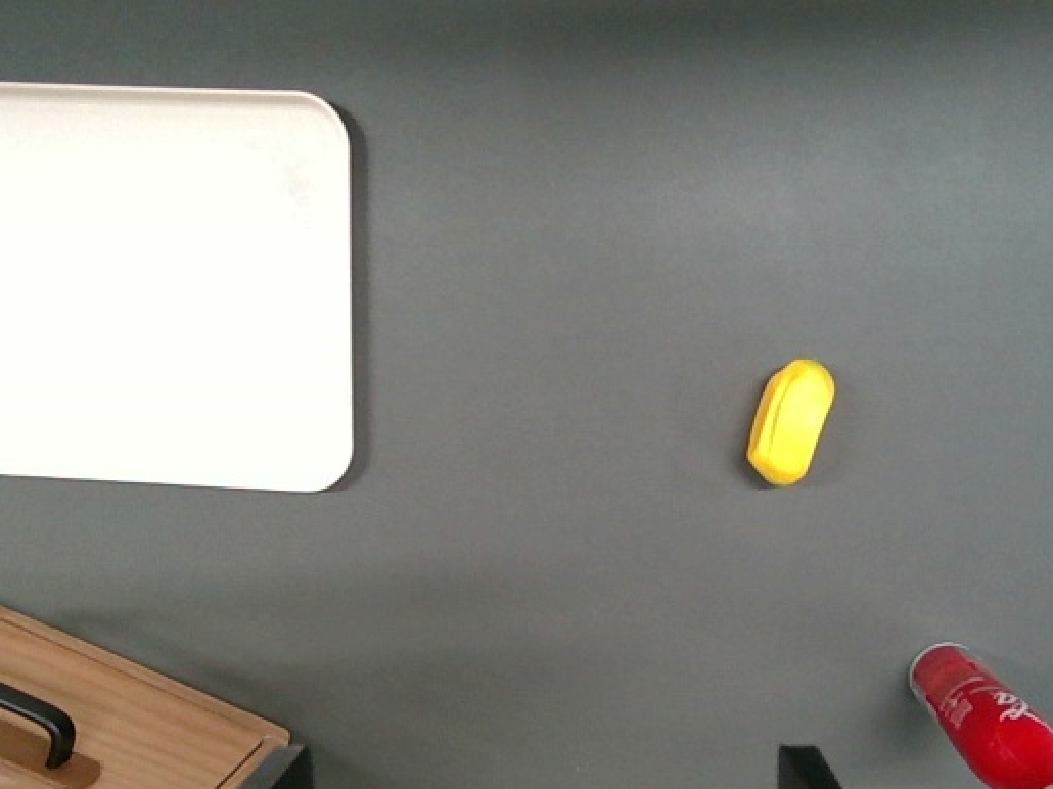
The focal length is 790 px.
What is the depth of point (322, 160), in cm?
52.1
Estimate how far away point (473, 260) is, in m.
0.53
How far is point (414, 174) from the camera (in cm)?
52.3
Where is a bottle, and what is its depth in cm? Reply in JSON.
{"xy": [1011, 747], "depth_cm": 44.2}
